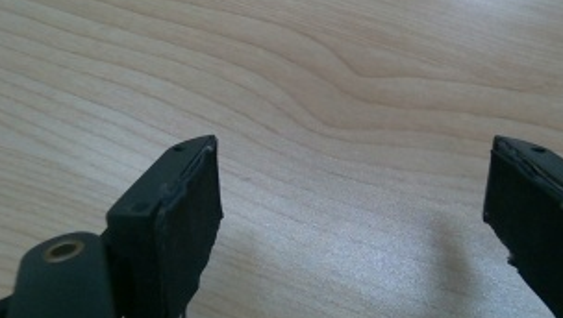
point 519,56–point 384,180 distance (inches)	3
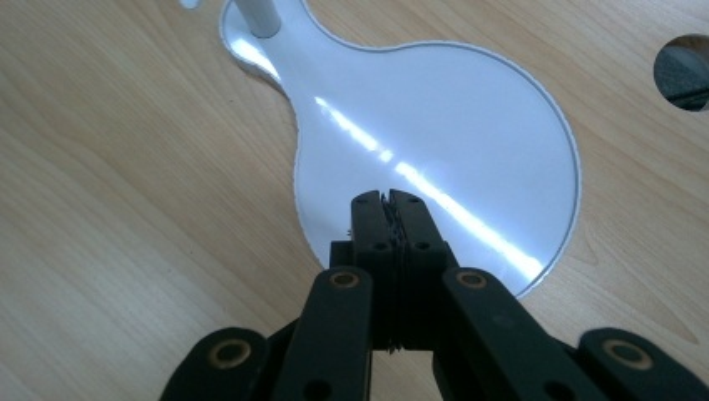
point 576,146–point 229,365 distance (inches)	9
